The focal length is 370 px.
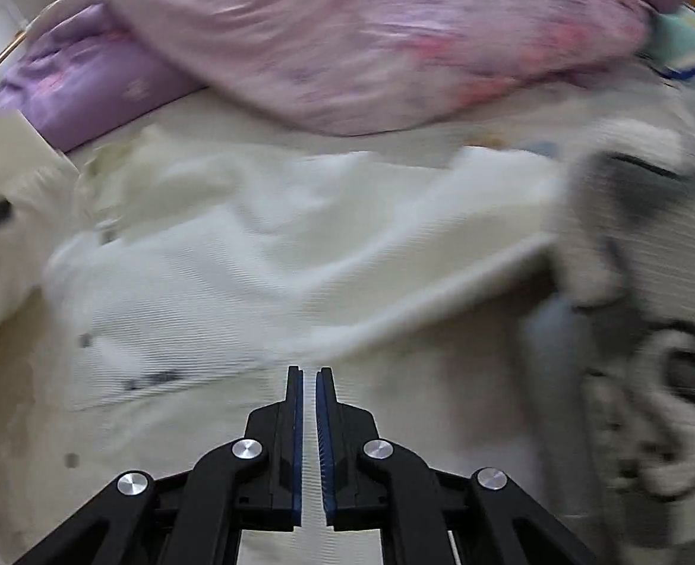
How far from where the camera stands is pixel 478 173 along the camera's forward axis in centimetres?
31.8

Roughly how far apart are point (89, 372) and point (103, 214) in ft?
0.705

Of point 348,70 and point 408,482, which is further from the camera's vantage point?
point 348,70

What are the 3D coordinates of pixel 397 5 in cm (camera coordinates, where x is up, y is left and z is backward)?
(34.4, -7.5, -35.8)

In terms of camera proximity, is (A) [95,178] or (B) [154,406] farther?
(A) [95,178]

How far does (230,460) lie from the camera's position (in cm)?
7.2

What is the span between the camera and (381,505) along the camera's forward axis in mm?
67

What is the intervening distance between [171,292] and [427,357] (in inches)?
9.76

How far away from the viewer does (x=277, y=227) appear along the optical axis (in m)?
0.352

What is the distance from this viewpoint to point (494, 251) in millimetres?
272

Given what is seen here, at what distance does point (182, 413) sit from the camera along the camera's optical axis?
278 mm

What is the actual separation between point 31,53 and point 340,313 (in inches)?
46.93

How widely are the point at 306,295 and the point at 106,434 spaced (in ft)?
0.782

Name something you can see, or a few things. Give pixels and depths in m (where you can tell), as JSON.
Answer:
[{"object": "cuff", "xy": [11, 162]}, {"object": "grey garment", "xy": [659, 346]}, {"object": "sweater", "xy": [243, 269], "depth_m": 0.335}]

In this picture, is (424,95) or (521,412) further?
(424,95)

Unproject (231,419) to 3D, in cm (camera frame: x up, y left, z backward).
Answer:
(-11.3, 9.2, -27.4)

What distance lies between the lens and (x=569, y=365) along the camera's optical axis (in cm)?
21.8

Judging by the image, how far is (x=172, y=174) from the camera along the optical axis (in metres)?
0.387
